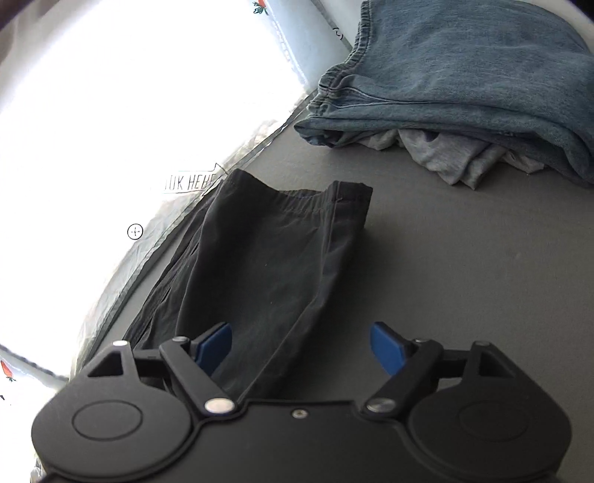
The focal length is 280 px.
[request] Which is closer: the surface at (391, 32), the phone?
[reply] I can't answer that: there isn't a phone in the photo.
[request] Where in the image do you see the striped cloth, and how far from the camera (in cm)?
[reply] I don't see the striped cloth anywhere in the frame.
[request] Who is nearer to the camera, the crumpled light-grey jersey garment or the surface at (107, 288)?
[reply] the crumpled light-grey jersey garment
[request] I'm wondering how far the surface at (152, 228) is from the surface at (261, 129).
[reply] approx. 24.1 centimeters
